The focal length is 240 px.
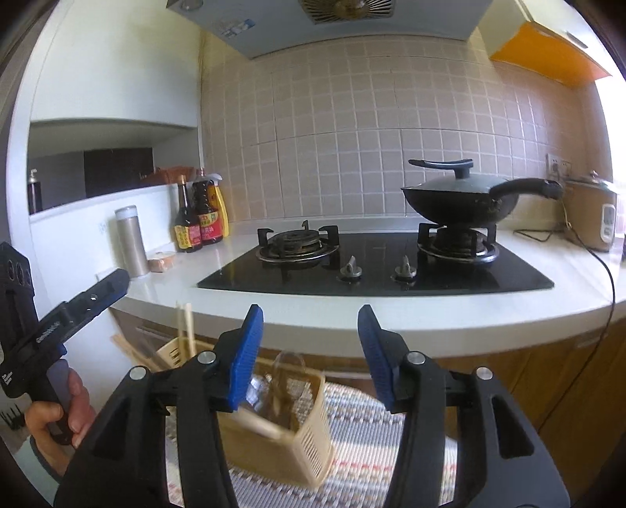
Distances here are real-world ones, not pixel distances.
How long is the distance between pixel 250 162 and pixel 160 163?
1.697 ft

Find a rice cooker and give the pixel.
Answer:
(595, 219)

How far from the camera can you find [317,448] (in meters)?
0.16

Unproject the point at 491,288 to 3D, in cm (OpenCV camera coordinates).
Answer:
(30.1, 5.7, 31.9)

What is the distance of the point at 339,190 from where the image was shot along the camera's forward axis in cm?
81.7

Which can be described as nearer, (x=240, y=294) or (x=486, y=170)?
(x=240, y=294)

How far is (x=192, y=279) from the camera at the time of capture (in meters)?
0.50

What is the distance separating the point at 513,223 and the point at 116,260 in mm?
1338

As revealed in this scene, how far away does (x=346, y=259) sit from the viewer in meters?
0.53

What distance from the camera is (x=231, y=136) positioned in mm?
849

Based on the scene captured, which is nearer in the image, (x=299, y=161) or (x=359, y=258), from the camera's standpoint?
(x=359, y=258)

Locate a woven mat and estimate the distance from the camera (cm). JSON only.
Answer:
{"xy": [372, 449], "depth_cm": 20.6}

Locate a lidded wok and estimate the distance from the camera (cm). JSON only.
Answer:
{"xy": [462, 199], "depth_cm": 38.0}

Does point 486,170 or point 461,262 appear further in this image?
point 486,170

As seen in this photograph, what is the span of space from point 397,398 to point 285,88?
958 millimetres

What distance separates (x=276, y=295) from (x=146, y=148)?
3.564 ft

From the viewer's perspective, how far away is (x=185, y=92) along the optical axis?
0.72 m

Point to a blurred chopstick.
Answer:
(189, 331)

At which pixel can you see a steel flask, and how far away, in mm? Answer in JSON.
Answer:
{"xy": [131, 242], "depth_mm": 504}

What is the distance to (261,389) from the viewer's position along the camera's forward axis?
17.1cm

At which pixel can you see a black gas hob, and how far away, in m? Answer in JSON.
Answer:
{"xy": [372, 270], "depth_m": 0.456}

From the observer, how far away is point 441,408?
51mm

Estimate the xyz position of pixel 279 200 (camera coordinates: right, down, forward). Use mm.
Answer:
(-125, -206, 885)
